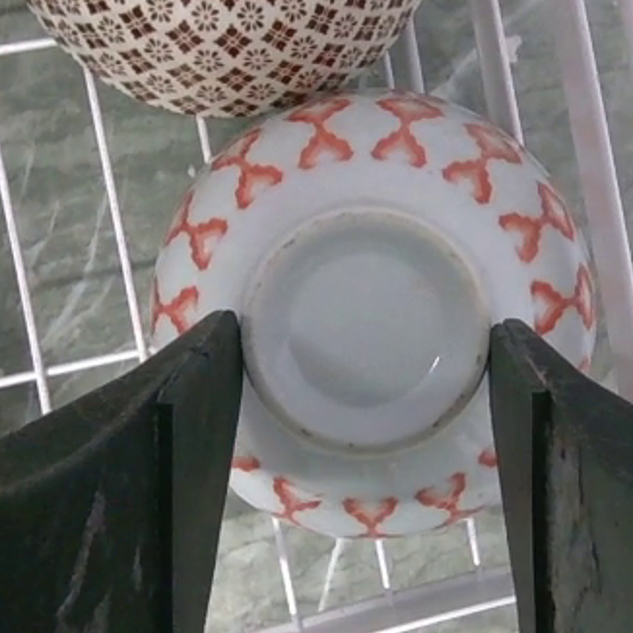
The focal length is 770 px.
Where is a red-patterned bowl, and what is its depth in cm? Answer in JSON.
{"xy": [371, 228], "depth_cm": 14.6}
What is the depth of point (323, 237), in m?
0.147
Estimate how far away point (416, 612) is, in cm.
24.5
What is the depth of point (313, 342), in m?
0.145
